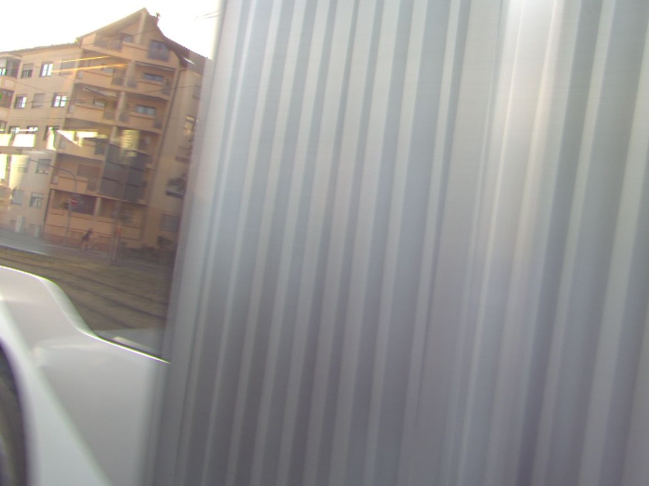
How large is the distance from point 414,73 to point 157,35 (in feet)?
2.52

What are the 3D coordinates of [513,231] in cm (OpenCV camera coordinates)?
(35, -2, 102)

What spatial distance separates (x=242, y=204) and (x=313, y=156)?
202 mm

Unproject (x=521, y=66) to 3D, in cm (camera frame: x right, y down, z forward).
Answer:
(37, -32, 105)

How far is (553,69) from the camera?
1044 mm

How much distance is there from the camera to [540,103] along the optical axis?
1004 mm

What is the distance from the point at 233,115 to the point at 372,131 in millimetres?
322

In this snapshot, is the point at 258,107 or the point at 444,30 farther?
the point at 258,107

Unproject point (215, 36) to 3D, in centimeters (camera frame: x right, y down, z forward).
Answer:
(-24, -45, 138)

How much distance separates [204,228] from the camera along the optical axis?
4.30 feet

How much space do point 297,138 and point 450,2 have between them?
0.46 m

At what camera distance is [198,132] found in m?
1.28

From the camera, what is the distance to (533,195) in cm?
97

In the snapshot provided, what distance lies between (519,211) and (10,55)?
5.55 metres

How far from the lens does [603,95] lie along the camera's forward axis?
95cm

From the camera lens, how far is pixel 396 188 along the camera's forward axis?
4.15 ft

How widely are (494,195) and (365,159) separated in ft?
1.29

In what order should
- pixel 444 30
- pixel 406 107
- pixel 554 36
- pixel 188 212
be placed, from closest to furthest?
pixel 554 36 < pixel 444 30 < pixel 406 107 < pixel 188 212

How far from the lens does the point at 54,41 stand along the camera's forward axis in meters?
4.68

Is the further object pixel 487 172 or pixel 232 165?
pixel 232 165

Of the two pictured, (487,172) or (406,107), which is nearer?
(487,172)

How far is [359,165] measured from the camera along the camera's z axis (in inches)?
52.2

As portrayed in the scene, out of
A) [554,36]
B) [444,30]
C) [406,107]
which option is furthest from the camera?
[406,107]
